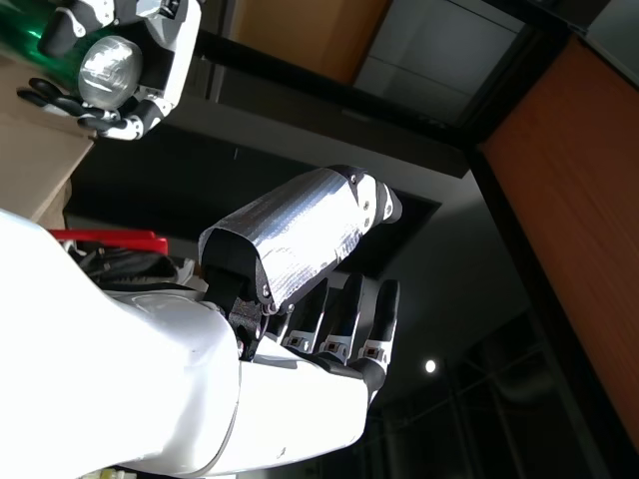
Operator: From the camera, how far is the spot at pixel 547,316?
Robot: ~23.4 inches
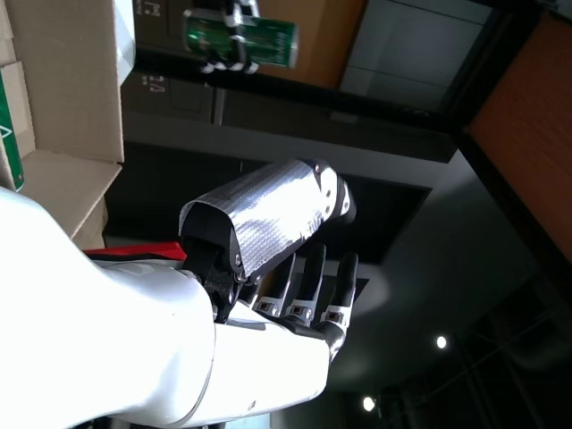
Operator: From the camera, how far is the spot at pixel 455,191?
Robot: ~105.1 inches
